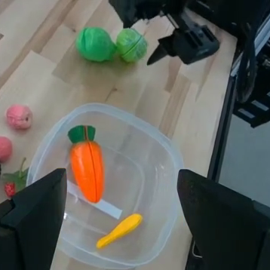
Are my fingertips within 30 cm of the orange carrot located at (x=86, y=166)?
yes
